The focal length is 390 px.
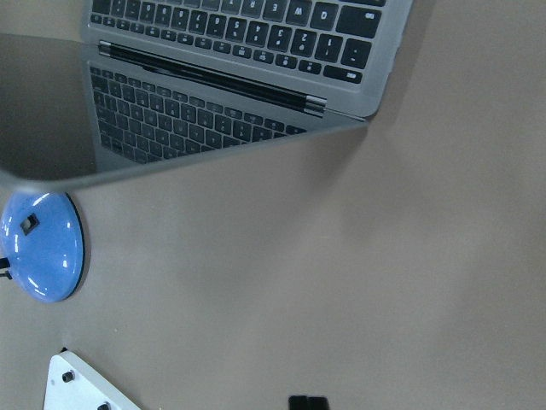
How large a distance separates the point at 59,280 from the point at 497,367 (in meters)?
0.411

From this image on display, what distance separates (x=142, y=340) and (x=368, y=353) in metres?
0.228

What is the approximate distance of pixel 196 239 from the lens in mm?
337

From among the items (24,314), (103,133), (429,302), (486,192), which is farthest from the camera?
(24,314)

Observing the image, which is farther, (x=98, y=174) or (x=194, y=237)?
(x=194, y=237)

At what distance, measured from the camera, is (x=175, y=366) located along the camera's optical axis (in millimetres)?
364

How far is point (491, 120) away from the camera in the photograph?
219 mm

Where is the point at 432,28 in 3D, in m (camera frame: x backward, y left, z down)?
(-0.229, -0.092, -0.102)

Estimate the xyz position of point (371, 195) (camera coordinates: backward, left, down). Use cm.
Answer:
(-25.7, -6.3, -0.6)

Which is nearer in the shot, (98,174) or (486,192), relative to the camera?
(98,174)

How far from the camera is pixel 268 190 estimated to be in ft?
0.972

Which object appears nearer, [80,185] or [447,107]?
[80,185]

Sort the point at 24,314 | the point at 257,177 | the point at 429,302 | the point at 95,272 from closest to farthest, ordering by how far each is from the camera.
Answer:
the point at 429,302 → the point at 257,177 → the point at 95,272 → the point at 24,314

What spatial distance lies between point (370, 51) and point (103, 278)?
33.3 cm

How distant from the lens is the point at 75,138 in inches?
4.97

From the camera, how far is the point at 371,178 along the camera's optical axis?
0.256 m

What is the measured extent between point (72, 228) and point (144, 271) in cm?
10.0

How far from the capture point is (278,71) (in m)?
0.274

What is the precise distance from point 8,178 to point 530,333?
0.830 ft

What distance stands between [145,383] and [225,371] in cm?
10.7

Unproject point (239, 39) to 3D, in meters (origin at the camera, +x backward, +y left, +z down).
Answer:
(-0.286, 0.025, -0.119)

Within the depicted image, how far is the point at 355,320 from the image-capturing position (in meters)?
0.271

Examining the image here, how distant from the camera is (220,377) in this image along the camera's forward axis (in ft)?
1.106
